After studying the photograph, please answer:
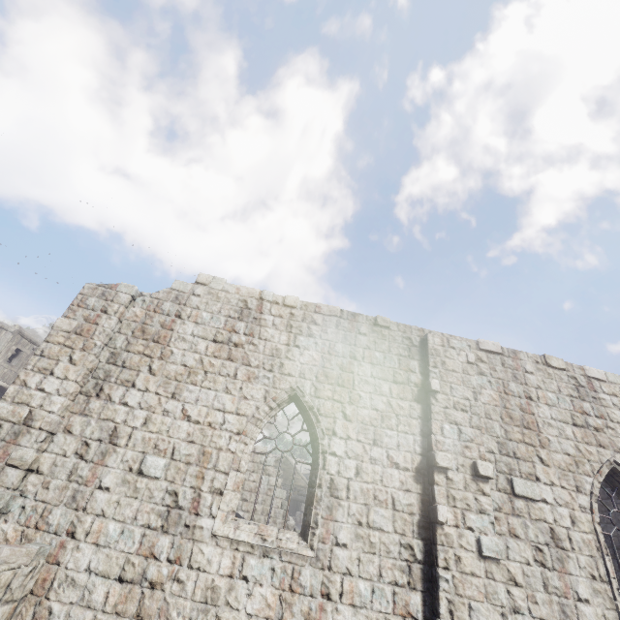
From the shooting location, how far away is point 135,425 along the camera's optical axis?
705cm

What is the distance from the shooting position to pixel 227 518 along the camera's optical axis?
6.47 metres

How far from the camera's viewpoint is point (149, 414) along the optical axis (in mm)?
7223

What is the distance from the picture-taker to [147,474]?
21.5 feet

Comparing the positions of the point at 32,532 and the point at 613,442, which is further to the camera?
the point at 613,442

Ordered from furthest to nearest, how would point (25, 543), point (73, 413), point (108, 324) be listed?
1. point (108, 324)
2. point (73, 413)
3. point (25, 543)

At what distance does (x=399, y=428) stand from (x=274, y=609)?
171 inches

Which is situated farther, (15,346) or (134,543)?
(15,346)

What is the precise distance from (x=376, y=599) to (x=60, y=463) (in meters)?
6.91

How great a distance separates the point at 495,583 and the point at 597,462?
440cm

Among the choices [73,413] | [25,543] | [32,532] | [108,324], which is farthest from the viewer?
[108,324]

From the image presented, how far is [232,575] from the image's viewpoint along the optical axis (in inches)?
232

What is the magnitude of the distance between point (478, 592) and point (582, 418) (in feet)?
18.2

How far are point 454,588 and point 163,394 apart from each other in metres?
7.25

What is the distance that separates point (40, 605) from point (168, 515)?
2.24 meters

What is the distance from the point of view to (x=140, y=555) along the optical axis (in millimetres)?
5906

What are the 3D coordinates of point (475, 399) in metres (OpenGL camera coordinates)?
(4.30, -2.34, -8.08)

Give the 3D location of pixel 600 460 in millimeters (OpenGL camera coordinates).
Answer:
(7403, -3844, -7910)

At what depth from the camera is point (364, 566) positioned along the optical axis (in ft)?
20.3

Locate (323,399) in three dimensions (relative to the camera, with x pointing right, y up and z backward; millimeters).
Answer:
(332, -2277, -7879)

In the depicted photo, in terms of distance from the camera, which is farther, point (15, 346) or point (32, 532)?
point (15, 346)

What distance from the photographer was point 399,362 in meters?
8.67

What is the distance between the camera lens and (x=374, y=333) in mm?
9109
